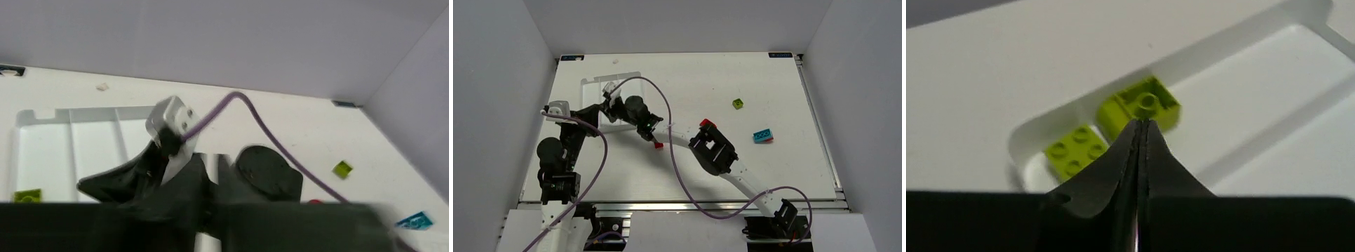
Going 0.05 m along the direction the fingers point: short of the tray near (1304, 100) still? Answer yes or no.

Yes

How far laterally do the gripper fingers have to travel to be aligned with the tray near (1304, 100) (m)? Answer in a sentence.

I need to move sideways to line up with the tray near (1304, 100), and the move is 0.112 m to the right.

